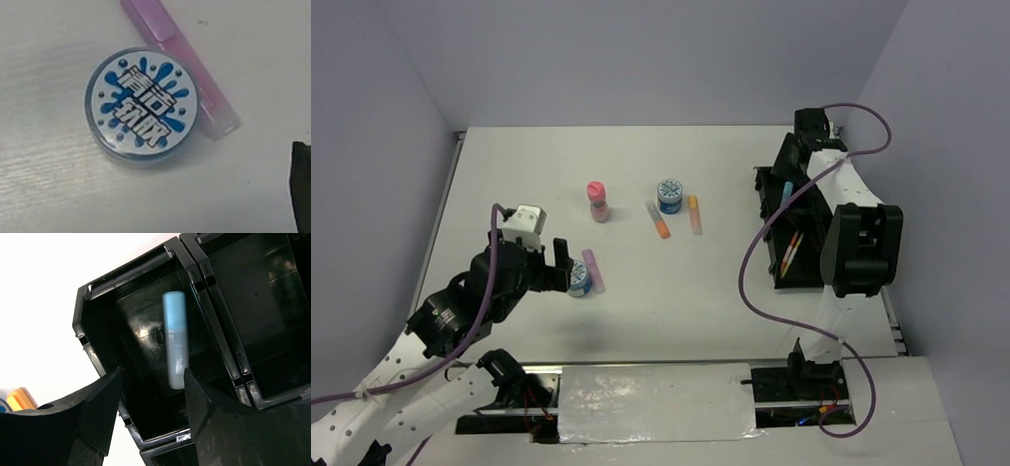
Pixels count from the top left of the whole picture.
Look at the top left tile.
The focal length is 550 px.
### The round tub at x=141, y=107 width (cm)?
About 6.2 cm, judging by the image.

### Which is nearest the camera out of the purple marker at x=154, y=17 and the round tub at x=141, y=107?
Closer: the round tub

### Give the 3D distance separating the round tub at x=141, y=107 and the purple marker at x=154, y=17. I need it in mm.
Just about 89 mm.

